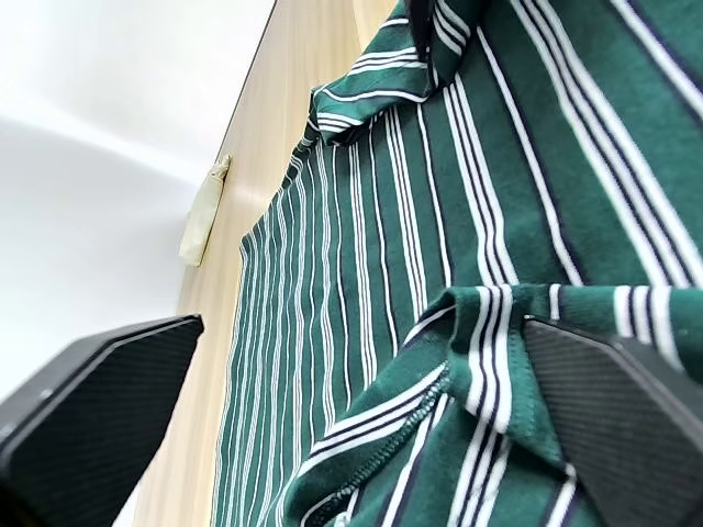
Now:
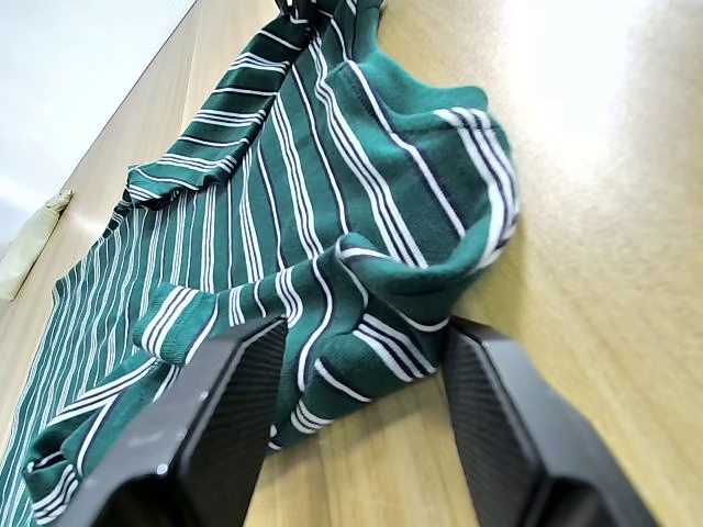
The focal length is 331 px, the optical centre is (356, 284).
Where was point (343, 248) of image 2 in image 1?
moved
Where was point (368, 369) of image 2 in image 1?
moved
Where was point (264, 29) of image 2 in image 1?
out of view
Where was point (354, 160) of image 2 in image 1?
out of view
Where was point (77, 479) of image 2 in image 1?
out of view
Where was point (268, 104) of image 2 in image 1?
out of view
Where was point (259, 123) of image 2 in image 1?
out of view
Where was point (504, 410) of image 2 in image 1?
on the gripper
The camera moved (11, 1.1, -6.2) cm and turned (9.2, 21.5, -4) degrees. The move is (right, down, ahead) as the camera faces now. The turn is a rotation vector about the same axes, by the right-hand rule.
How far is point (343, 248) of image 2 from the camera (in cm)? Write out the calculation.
In image 1: it moved, so can't triangulate
Depth ≈ 9.8 cm
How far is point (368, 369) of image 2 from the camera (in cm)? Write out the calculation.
In image 1: it moved, so can't triangulate
Depth ≈ 9.2 cm
